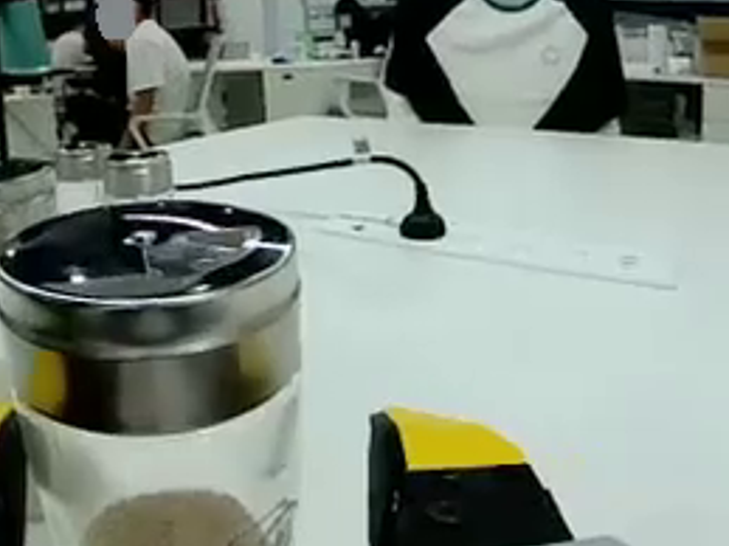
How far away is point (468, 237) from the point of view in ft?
1.551

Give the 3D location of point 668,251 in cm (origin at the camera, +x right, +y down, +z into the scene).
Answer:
(23.9, -0.3, 42.1)

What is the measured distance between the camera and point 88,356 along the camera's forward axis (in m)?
0.077

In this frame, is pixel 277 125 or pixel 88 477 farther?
pixel 277 125

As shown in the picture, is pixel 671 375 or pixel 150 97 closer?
pixel 671 375

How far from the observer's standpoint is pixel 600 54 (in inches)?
39.14

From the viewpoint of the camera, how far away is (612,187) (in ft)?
1.975

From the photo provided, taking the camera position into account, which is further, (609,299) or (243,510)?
(609,299)

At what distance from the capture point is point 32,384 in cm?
8.2

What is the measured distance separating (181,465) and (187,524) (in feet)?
0.046

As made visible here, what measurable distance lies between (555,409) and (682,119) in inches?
131.51

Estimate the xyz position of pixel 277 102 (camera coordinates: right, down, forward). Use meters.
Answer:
(-0.512, -1.021, 3.437)

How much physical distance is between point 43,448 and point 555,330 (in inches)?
11.17

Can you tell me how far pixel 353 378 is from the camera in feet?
0.930

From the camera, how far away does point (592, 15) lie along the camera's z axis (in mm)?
1000

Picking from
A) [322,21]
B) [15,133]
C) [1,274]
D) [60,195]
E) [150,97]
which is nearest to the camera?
[1,274]

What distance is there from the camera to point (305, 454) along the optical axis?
22.9 cm

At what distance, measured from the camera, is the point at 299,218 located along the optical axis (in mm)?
524

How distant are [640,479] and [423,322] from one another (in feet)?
0.533

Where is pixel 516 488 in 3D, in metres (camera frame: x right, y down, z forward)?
(0.025, 0.034, 0.087)

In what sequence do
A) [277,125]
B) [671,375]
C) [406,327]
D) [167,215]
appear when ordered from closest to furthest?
[167,215] → [671,375] → [406,327] → [277,125]

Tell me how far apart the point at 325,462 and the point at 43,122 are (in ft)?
7.392

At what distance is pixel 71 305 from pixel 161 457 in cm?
2.8
